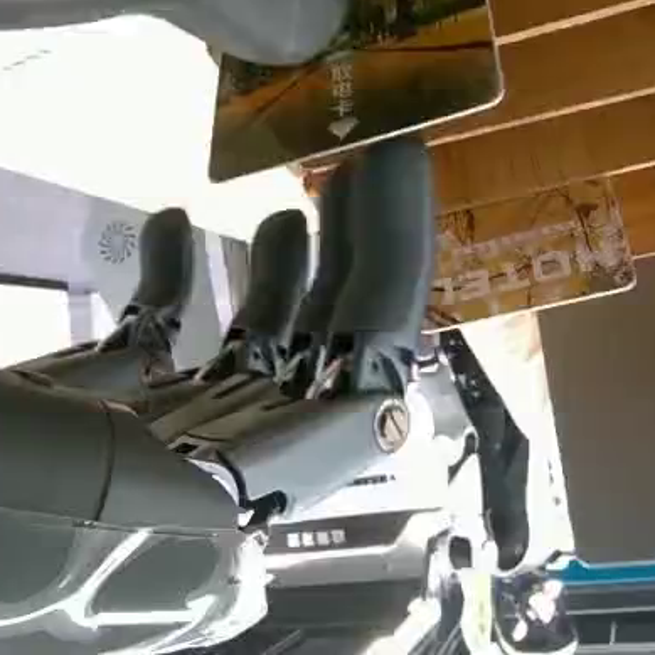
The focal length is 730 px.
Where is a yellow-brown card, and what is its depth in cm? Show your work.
Position in the image: (359, 66)
Edges: (216, 102), (491, 23)
Size in the image = sqrt((491 - 216)**2 + (102 - 23)**2) = 286 px
Real size ~ 5.5 cm
Distance from the camera = focal length * real size / size in the image = 730 * 5.5 / 286 = 14.0 cm
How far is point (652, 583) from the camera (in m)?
4.78
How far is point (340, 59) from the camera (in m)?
0.14
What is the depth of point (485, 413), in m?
1.94
